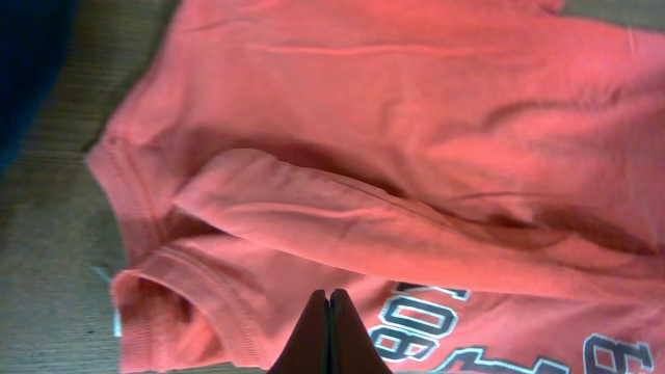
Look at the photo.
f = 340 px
What's the camera depth reading for the spot at 483,50 (cm)? Answer: Around 23.6 centimetres.
How far from the camera would you say the spot at 289,81 is (cm)? Answer: Around 21.4 centimetres.
How far is the spot at 612,354 to the spot at 450,326 (cm)? Answer: Around 15.3 centimetres.
checking depth order, the spot at 612,354 or the spot at 450,326 nearer the camera? Answer: The spot at 450,326.
The spot at 156,31 is how far from the camera (cm)? Answer: Around 20.3 centimetres.
Which is farther away in this picture, the spot at 365,312 or the spot at 496,233? Answer: The spot at 496,233.
Please determine how far apart the spot at 156,31 and the spot at 365,312 are. In cm, please. Answer: Around 20.9 centimetres.
